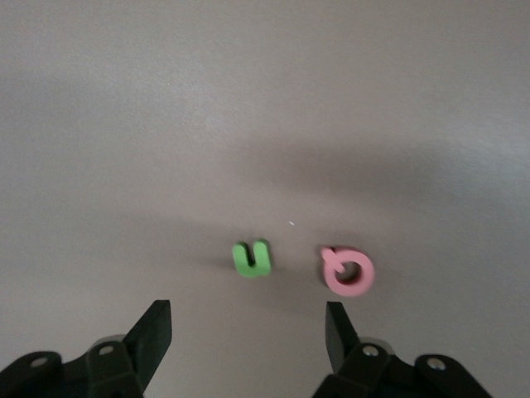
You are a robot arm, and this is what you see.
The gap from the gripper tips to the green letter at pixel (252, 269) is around 2 inches.
